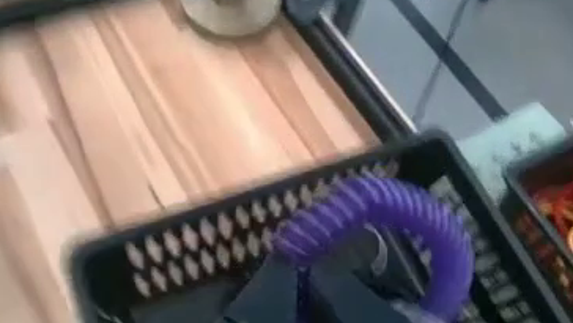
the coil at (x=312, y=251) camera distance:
0.101 meters
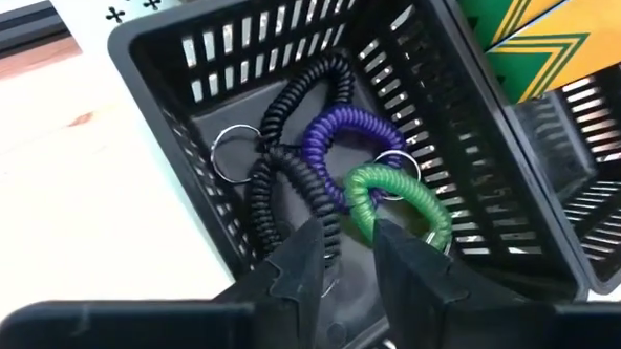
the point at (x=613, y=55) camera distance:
0.110 meters
